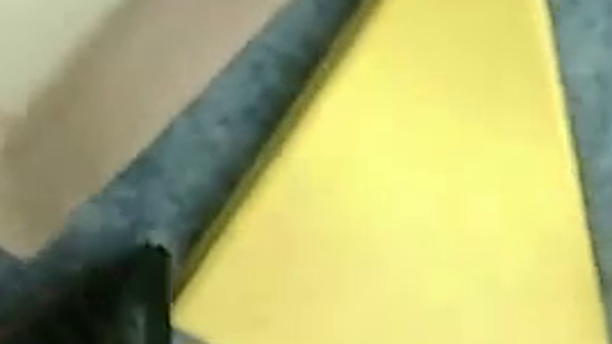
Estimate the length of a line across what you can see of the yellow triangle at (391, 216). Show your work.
Physical span ≈ 4.4 cm
Endpoints: (200, 251), (578, 182)
Span in pixels = sqrt((578 - 200)^2 + (251 - 182)^2) = 384 px
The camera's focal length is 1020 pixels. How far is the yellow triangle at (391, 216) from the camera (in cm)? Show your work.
Distance = focal length * physical span / span in pixels = 1020 * 4.4 / 384 = 11.7 cm
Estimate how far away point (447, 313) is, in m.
0.121
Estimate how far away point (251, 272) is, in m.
0.121
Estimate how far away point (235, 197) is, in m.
0.120
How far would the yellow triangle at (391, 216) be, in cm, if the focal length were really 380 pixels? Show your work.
Distance = focal length * physical span / span in pixels = 380 * 4.4 / 384 = 4.4 cm
